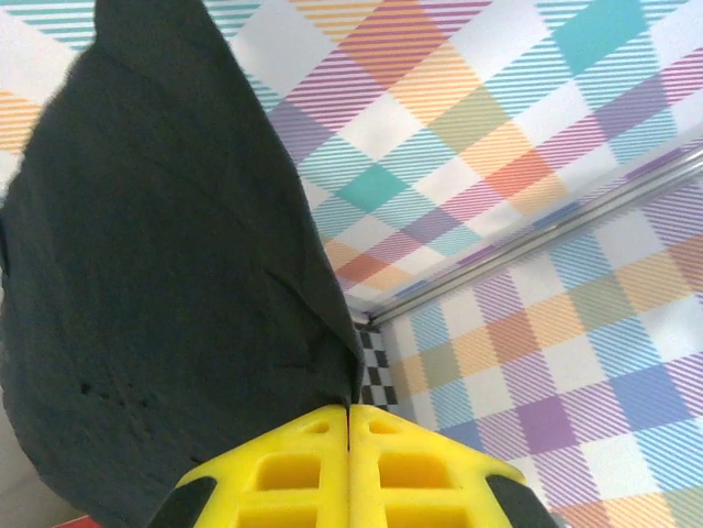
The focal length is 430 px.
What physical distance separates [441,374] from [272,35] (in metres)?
0.767

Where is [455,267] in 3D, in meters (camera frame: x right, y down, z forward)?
(0.246, 0.005, 0.964)

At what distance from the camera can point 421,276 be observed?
3.208ft

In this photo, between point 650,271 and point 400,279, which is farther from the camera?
point 400,279

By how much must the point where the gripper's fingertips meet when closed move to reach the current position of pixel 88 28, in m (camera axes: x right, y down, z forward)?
(-0.243, -0.258, 0.309)

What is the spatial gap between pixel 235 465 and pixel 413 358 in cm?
99.3

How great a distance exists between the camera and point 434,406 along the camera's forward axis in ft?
3.127

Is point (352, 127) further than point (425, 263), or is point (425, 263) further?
point (425, 263)

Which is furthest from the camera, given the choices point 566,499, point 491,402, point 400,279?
point 400,279

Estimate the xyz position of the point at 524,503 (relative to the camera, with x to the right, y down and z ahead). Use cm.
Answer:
(2.4, 3.1, 5.6)

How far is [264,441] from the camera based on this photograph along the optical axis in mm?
73

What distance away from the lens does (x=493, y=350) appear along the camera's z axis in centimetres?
90.1

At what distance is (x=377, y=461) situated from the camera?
0.221 ft

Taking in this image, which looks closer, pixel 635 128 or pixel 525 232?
pixel 635 128

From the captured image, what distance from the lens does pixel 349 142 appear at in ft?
1.922

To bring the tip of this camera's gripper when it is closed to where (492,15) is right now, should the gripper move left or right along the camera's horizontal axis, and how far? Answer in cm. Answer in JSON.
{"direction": "right", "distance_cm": 15.9}

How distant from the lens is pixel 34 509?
43.9cm

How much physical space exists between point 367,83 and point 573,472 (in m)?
0.727

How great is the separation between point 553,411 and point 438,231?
39.6 centimetres

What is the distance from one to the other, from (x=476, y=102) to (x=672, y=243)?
0.466m

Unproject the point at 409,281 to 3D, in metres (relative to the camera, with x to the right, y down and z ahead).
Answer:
(0.146, 0.036, 0.990)

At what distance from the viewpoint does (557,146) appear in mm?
670

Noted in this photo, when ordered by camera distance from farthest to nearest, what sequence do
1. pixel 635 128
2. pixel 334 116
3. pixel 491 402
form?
1. pixel 491 402
2. pixel 635 128
3. pixel 334 116

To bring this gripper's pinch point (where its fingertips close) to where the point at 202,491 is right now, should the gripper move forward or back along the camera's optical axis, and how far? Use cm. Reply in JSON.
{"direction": "back", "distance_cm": 3.3}

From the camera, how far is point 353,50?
46.9 cm

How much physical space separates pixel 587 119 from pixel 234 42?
50.6 cm

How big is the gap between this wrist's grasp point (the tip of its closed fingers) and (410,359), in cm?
96.6
